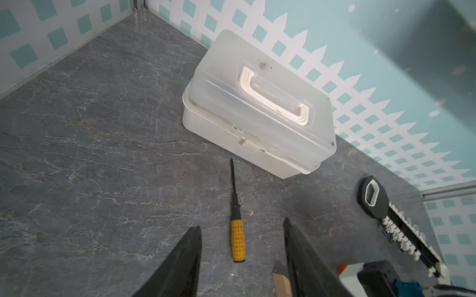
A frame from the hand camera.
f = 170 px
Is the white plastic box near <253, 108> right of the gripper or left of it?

right

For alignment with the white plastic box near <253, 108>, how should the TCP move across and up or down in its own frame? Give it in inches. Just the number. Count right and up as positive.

(0.8, 0.9)

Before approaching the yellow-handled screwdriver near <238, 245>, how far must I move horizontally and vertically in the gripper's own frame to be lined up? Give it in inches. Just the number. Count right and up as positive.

(-0.1, -6.1)

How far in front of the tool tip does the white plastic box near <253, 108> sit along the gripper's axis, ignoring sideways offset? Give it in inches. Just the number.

6.8

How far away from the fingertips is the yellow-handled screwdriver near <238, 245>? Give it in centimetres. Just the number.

18.4

